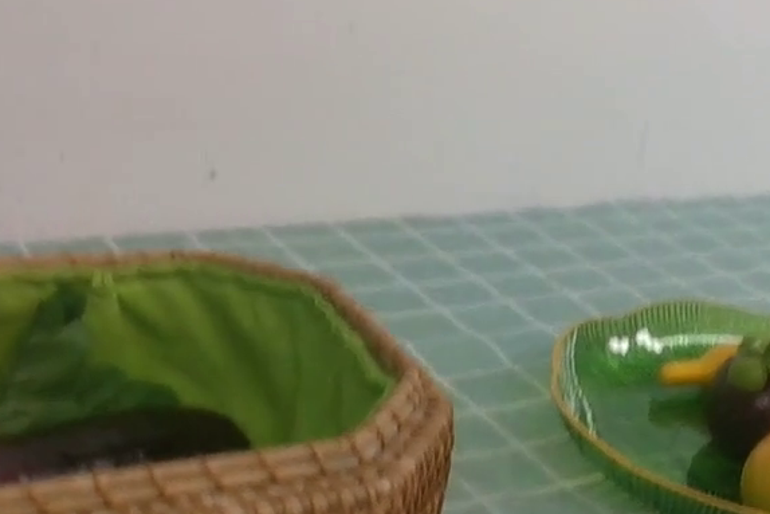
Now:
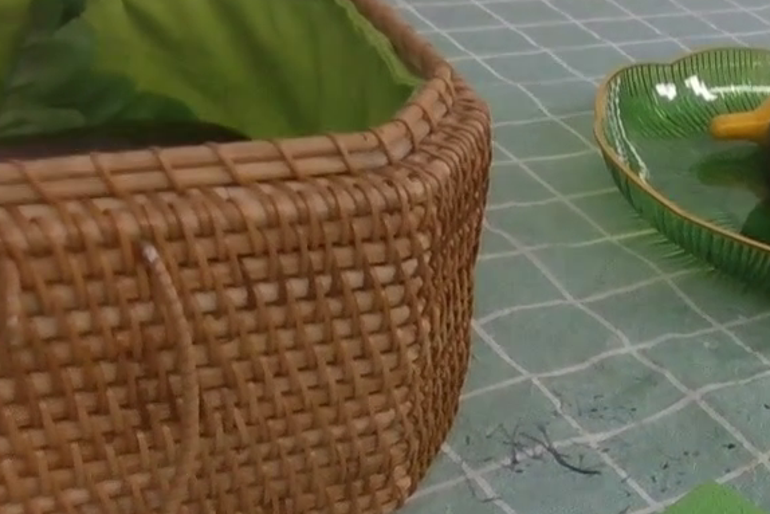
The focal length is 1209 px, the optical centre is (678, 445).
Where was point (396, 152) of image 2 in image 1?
[367, 453]
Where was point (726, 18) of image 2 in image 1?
[675, 265]
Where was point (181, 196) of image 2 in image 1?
[171, 506]
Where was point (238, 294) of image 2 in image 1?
out of view
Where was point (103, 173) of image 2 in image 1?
[101, 489]
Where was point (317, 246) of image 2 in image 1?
out of view
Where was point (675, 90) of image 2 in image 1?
[627, 343]
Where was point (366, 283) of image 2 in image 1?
out of view
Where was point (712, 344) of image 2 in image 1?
out of view
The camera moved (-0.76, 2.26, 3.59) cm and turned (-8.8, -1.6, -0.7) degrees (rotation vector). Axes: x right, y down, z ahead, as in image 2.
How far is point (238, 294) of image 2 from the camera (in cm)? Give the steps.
Match in image 1: out of view, so can't triangulate
Depth by eye ≈ 30.0 cm
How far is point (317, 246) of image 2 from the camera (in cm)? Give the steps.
Match in image 1: out of view, so can't triangulate
Depth by eye ≈ 30.5 cm
